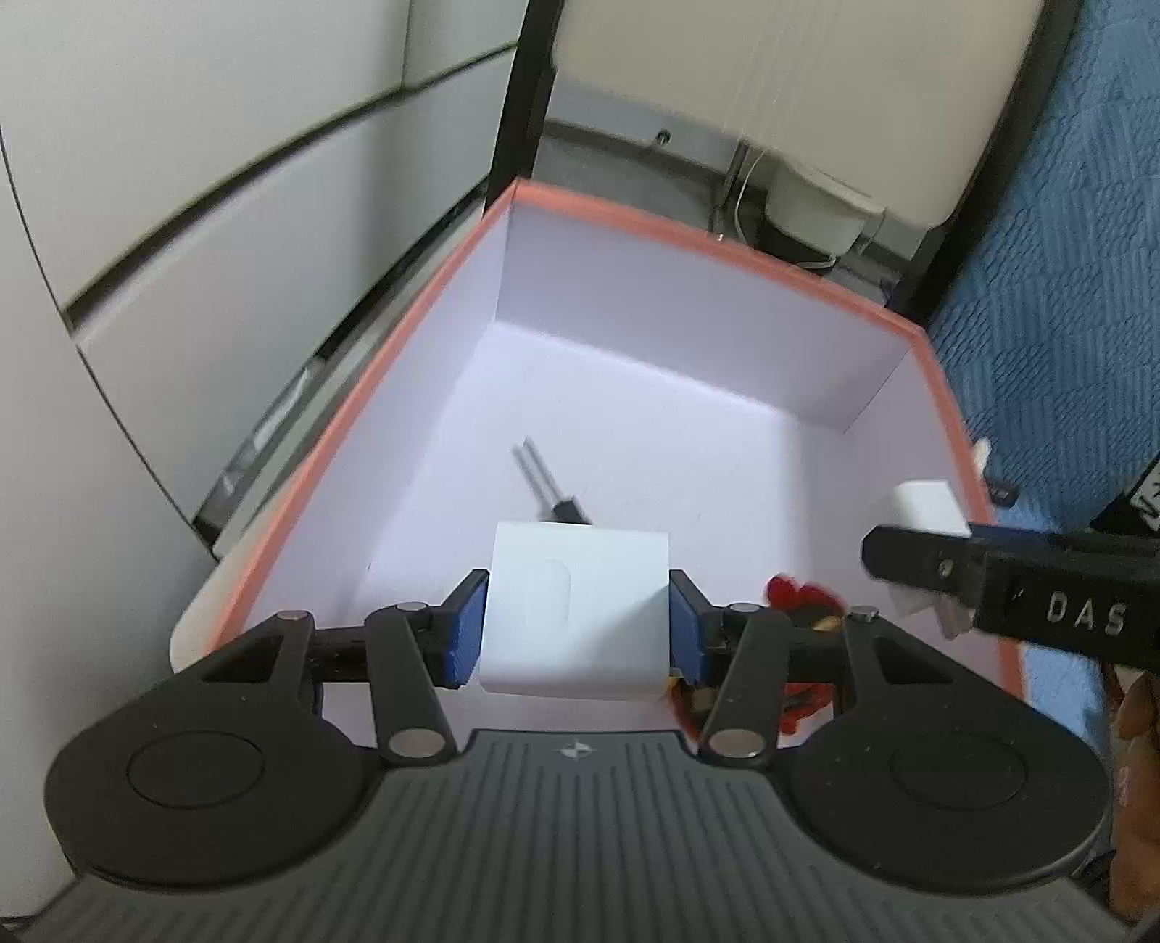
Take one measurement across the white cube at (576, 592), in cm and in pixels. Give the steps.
Real size ≈ 4.7 cm
Endpoints: (570, 698), (580, 523)
Size in pixels = √((580 - 570)² + (698 - 523)²) = 175 px
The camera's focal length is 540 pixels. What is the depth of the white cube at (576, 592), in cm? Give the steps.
Distance = focal length · real size / size in pixels = 540 · 4.7 / 175 = 14.5 cm
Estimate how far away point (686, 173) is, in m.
1.728
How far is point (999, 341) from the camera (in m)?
0.332
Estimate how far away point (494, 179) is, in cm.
37.8
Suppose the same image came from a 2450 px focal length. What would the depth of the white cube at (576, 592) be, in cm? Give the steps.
Distance = focal length · real size / size in pixels = 2450 · 4.7 / 175 = 65.8 cm
